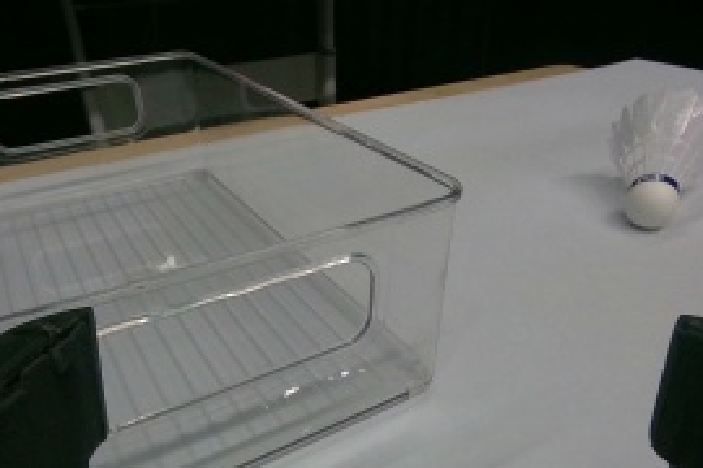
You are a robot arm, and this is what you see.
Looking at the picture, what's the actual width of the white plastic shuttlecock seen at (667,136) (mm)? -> Approximately 54mm
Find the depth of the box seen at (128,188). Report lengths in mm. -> Approximately 360mm
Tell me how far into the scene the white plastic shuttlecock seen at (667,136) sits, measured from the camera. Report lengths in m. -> Approximately 0.311m
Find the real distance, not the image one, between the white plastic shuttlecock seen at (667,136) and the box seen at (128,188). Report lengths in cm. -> Approximately 31.9cm
